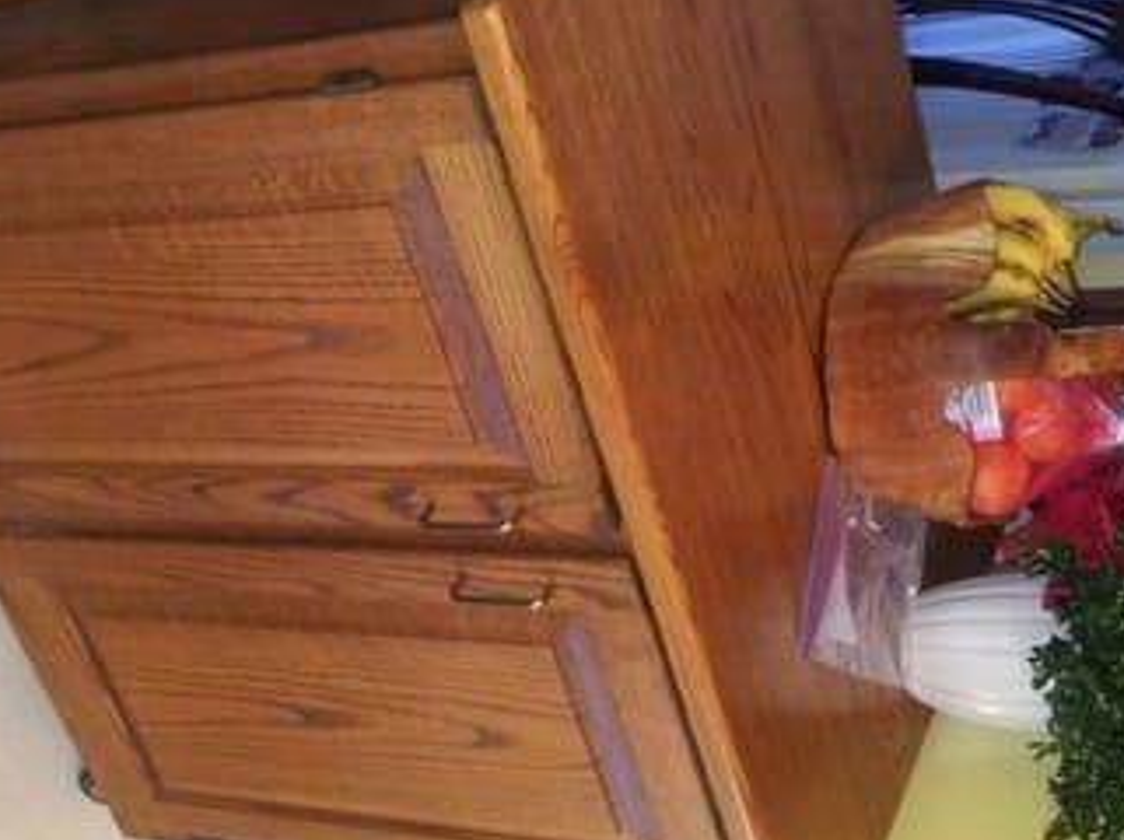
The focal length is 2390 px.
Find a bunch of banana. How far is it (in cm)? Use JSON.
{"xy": [989, 250], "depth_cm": 252.6}
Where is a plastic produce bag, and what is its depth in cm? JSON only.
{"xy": [1087, 428], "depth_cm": 250.1}
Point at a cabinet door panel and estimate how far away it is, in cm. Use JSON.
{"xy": [215, 320], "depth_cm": 239.2}
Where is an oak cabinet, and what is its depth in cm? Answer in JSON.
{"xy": [421, 355], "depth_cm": 229.9}
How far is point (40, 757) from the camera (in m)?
3.067
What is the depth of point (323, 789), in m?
2.779
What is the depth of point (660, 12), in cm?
224.7
